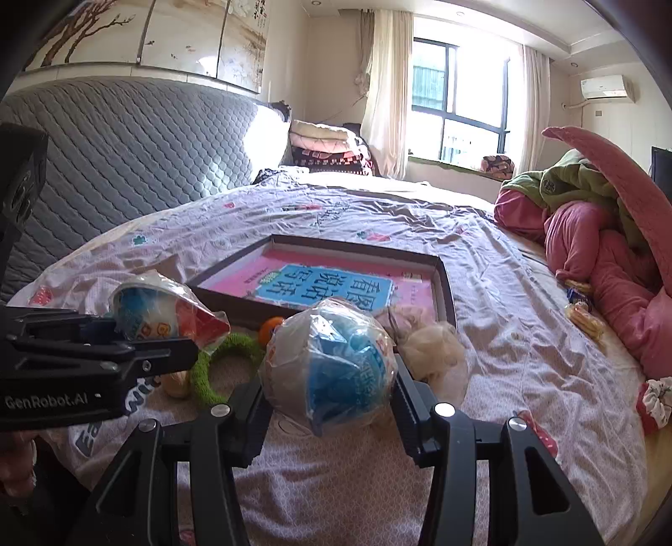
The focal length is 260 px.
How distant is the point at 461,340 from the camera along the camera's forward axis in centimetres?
25.1

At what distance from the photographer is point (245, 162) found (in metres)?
1.230

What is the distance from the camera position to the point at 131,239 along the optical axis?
0.460 m

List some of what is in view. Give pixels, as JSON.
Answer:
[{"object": "green ring", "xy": [223, 370]}]

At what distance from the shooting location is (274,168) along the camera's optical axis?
1456 mm

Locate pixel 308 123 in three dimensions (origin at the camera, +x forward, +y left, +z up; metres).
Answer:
(1.720, 0.203, 1.352)

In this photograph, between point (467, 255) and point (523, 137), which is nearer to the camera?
point (467, 255)

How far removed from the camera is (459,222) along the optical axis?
26.62 inches

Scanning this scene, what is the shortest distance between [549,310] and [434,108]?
3613mm

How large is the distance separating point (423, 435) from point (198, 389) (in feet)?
0.543

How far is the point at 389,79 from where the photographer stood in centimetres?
194.2

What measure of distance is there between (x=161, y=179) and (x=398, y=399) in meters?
1.013

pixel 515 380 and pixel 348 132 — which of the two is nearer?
pixel 515 380

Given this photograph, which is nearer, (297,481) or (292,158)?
(297,481)

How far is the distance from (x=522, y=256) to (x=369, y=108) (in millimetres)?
2475

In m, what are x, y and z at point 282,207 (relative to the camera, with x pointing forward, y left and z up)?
(0.705, 0.149, 0.250)

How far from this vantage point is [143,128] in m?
0.564

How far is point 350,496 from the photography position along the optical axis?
122mm
